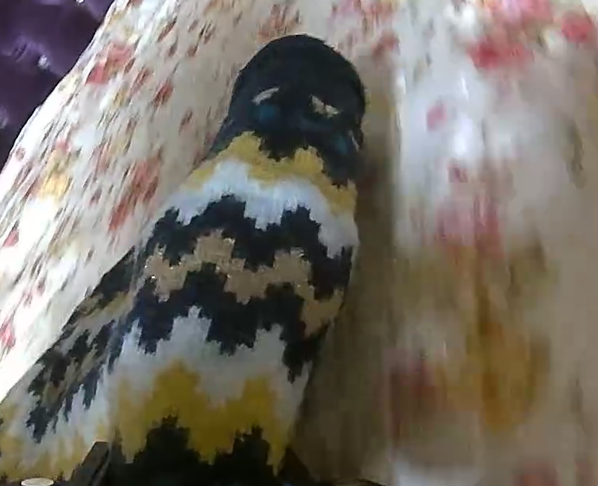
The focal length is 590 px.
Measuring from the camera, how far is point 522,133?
164 mm

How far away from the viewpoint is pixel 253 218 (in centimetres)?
14.2

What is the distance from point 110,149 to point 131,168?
0.053 m

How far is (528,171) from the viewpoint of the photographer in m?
0.158

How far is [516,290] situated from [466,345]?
1.9cm

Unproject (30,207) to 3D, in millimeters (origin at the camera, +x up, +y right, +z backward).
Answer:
(32, -209, -434)

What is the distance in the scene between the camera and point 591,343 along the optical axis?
126 millimetres

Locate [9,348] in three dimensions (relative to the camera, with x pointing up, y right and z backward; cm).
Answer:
(-7.0, -19.7, -36.7)

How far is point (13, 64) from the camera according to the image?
682 millimetres

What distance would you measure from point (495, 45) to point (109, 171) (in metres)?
0.277

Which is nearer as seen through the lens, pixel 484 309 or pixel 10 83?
pixel 484 309

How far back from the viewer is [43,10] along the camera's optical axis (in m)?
0.644

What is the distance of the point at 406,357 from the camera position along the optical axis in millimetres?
157

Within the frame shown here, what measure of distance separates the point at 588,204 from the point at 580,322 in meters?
0.031

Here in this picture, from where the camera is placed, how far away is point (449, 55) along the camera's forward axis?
20.0cm

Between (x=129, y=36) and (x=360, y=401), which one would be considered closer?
(x=360, y=401)

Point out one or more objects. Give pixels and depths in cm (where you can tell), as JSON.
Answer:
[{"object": "sweater", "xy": [229, 310]}, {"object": "bedspread", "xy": [538, 120], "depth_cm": 16.3}]

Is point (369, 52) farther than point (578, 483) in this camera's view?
Yes
